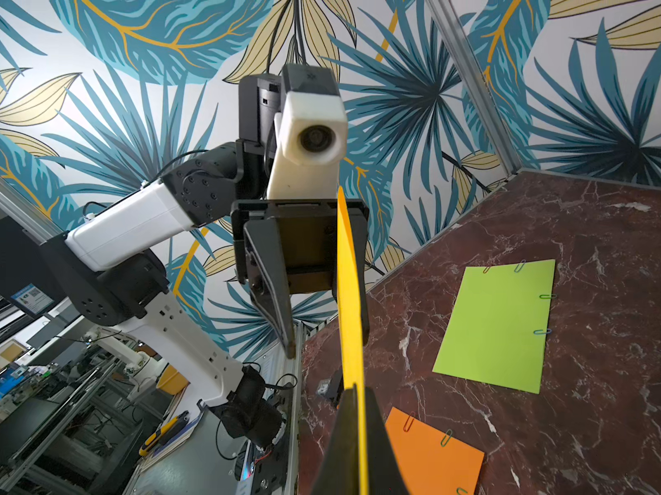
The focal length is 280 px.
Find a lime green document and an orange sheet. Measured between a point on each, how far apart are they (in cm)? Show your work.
Lime green document: pixel (490, 349), depth ~ 40.4 cm
Orange sheet: pixel (438, 470), depth ~ 33.4 cm
Difference across the image ~ 14.7 cm
Depth difference = 40.4 - 33.4 = 7.0 cm
Total distance = sqrt(difference across the image**2 + depth difference**2) = sqrt(14.7**2 + 7.0**2) = 16.3 cm
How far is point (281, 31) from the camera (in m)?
0.600
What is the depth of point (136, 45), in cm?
57.2
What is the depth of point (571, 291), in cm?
39.4
